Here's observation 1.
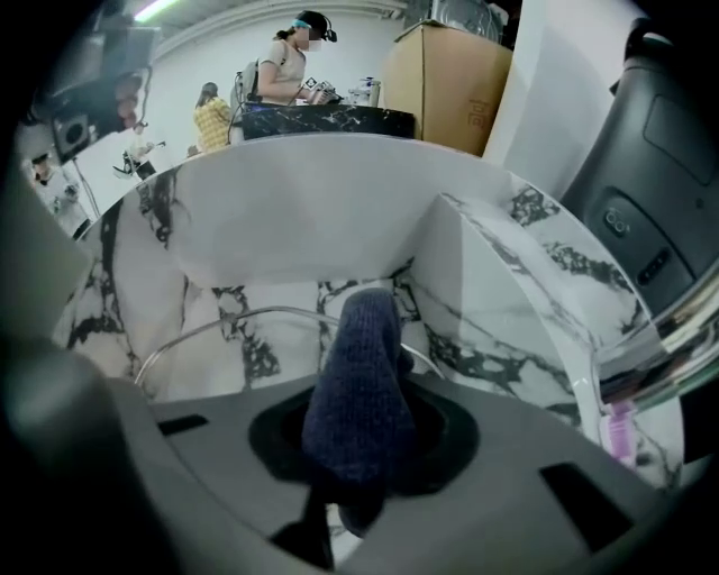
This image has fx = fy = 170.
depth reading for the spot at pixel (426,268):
19 cm
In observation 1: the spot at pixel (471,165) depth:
12 cm
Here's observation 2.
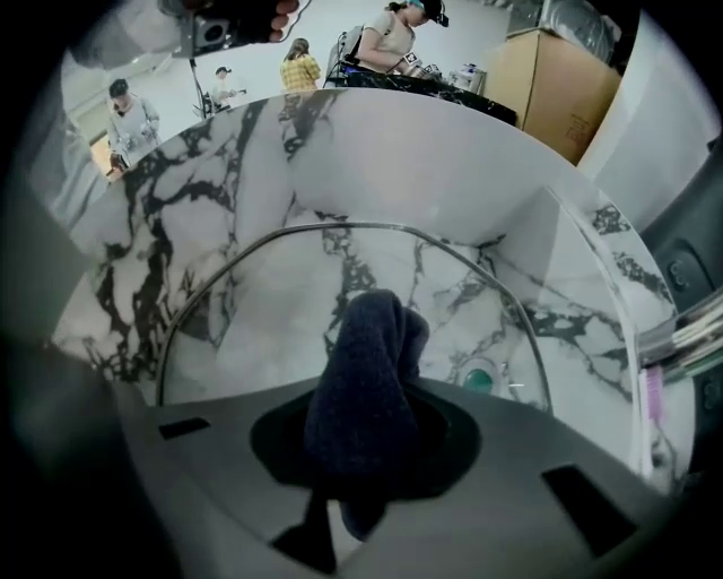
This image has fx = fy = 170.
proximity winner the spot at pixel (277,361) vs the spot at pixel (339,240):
the spot at pixel (277,361)
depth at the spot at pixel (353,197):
22 cm
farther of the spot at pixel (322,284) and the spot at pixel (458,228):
the spot at pixel (458,228)
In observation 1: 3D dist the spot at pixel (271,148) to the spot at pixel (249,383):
21 cm
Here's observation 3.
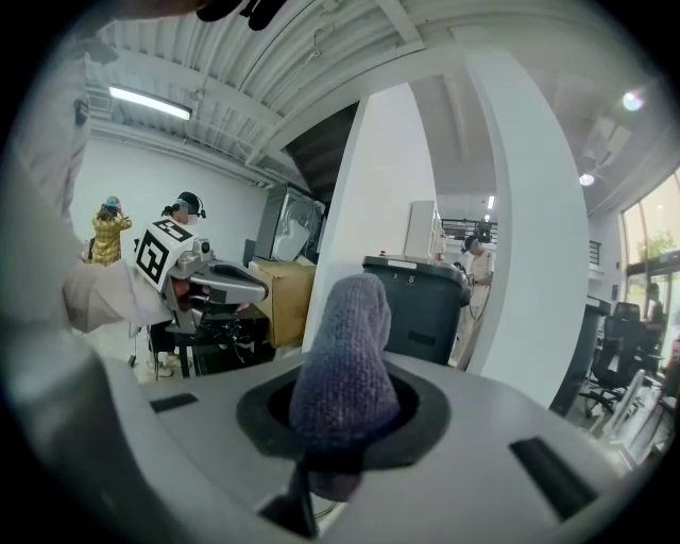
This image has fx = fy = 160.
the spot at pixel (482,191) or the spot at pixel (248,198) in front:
the spot at pixel (248,198)
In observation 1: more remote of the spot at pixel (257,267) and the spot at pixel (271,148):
the spot at pixel (257,267)
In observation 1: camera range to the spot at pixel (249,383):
14 cm
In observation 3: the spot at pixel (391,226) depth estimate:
143 cm
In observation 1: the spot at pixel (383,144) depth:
11 cm
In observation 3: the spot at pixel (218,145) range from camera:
190 cm
